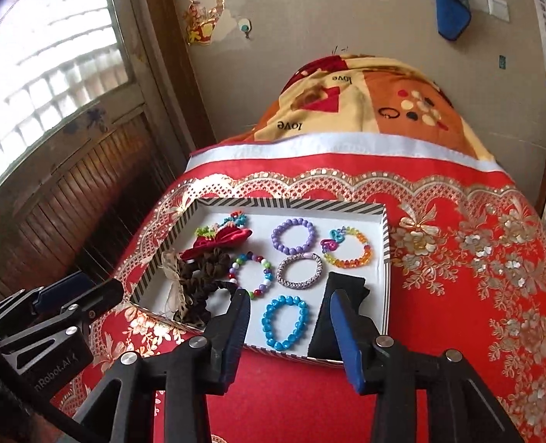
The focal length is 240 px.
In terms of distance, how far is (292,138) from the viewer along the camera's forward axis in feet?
1.514

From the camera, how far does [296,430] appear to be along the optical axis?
0.165 metres

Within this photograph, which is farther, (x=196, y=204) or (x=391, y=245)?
(x=196, y=204)

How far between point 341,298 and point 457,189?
1.218ft

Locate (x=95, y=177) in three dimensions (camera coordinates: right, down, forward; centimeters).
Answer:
(-43.2, -11.4, 45.3)

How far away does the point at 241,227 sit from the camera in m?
0.394

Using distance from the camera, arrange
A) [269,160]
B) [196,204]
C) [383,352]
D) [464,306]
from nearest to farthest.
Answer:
[383,352]
[464,306]
[196,204]
[269,160]

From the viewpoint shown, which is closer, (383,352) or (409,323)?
(383,352)

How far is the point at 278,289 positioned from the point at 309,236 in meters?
0.091

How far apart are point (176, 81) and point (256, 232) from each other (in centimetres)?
61.7

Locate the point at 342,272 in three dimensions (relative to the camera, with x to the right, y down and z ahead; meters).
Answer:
(0.090, 0.065, 0.292)

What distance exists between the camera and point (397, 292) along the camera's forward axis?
25.5 cm

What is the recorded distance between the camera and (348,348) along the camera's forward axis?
0.260 feet

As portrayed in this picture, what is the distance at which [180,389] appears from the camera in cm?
5.4

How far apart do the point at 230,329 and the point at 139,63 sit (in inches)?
30.14

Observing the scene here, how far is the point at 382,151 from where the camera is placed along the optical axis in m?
0.387

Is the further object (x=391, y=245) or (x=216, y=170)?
(x=216, y=170)

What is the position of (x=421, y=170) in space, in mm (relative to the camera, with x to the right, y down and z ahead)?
(260, -94, 355)

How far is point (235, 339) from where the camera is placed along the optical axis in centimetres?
8.6

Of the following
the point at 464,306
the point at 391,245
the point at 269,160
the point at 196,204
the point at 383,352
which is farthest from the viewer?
the point at 269,160

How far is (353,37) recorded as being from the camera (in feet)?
1.622

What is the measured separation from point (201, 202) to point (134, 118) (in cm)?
38.0

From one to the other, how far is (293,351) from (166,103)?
0.766m
